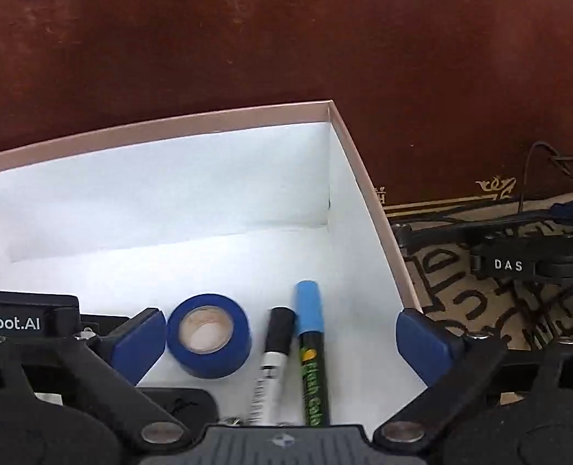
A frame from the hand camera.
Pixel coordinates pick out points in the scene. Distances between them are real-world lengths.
the spot at pixel (555, 130) ↔ the spot at pixel (483, 281) distance ... 15.8 centimetres
the spot at pixel (35, 143) ↔ the spot at pixel (1, 262) distance ... 13.4 centimetres
the spot at pixel (428, 213) ↔ the spot at pixel (124, 50) distance ... 27.7 centimetres
farther from camera (the spot at pixel (35, 143) vs the spot at pixel (1, 262)) ... the spot at pixel (1, 262)
the spot at pixel (555, 130) camera range ... 30.4 centimetres
camera range to the spot at pixel (428, 213) ... 34.9 centimetres
the spot at pixel (421, 351) depth value ... 10.8 centimetres
the spot at pixel (483, 281) camera depth ... 29.3 centimetres
